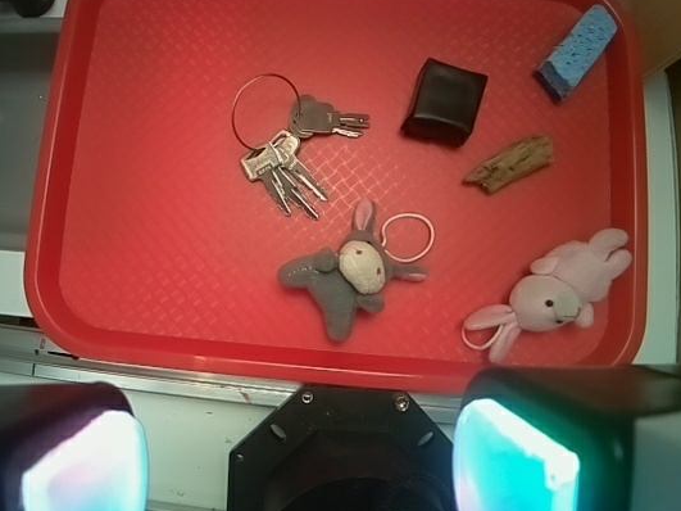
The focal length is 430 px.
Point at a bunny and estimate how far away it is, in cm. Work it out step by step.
Location: (570, 279)
Endpoints: (461, 329), (629, 265)
Size in the image = √((629 − 461)² + (329 − 265)²) = 180 px
True size ≈ 11.2 cm
Distance from the camera = focal length × true size ÷ size in the image = 430 × 11.2 ÷ 180 = 26.8 cm
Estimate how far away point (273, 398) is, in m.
0.28
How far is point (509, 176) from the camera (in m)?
0.28
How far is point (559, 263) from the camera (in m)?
0.25
